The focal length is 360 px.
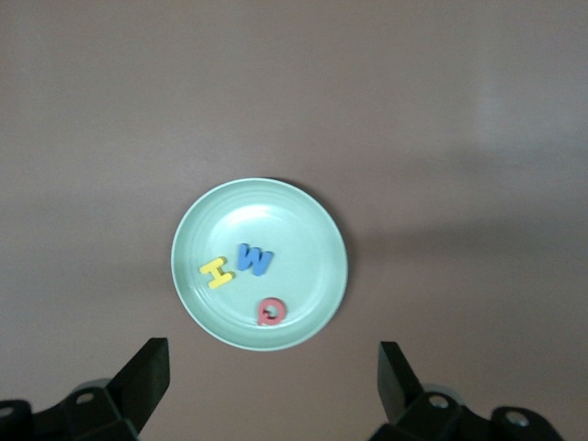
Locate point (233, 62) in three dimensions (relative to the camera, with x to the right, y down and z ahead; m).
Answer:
(-0.070, -0.180, 0.396)

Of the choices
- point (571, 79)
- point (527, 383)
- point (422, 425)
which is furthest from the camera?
point (527, 383)

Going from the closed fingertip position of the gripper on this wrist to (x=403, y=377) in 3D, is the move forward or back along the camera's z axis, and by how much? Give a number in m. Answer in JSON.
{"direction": "back", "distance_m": 0.044}

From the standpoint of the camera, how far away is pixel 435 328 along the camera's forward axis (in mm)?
418

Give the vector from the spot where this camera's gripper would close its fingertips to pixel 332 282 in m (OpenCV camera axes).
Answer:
(0.050, 0.004, 0.240)

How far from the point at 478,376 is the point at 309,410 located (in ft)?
0.690

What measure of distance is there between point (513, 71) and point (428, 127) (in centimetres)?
10.1

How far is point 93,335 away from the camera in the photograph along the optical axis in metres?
0.463

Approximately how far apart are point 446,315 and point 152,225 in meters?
0.367

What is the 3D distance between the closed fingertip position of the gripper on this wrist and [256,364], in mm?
308

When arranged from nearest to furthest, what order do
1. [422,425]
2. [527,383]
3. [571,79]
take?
[422,425], [571,79], [527,383]

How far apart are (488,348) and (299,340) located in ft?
0.730

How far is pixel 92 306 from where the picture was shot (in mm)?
457

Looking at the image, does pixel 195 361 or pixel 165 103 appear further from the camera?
pixel 195 361

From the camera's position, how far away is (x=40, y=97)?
1.386 feet

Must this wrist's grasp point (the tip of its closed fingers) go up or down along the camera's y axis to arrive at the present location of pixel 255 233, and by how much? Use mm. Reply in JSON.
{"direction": "up", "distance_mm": 51}

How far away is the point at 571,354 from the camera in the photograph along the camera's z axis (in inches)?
16.06

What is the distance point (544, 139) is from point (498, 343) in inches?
9.25

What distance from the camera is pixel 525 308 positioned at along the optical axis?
0.405 meters

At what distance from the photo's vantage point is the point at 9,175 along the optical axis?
441 mm

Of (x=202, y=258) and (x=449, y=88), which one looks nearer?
(x=449, y=88)

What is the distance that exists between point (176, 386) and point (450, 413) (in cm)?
44.4

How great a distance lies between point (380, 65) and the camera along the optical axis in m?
0.381

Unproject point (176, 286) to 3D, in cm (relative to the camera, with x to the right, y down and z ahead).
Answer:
(-13.9, 7.1, 41.0)

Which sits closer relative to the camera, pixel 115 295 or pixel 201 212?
pixel 201 212

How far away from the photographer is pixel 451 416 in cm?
9.8

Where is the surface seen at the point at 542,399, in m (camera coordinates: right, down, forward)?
(0.291, 0.207, 0.419)
